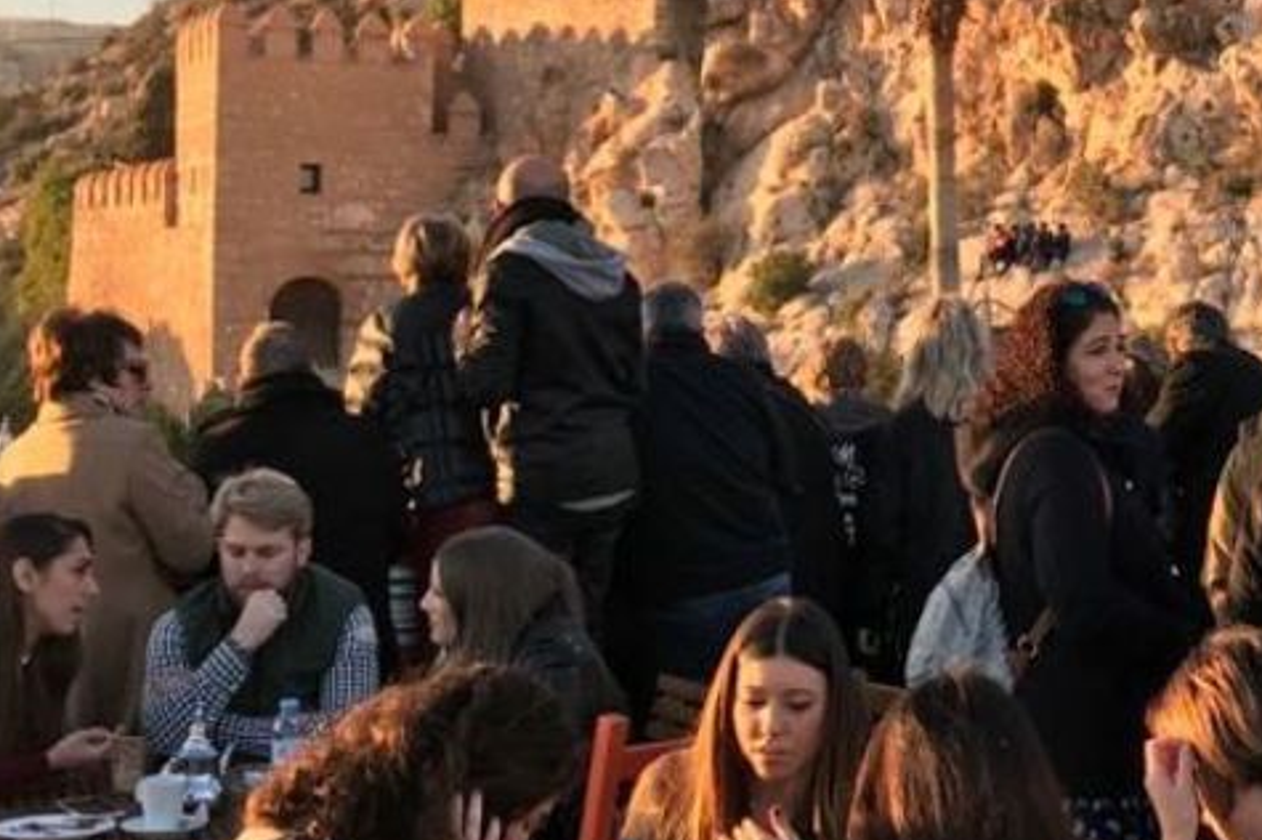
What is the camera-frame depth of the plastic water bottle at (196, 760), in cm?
477.0
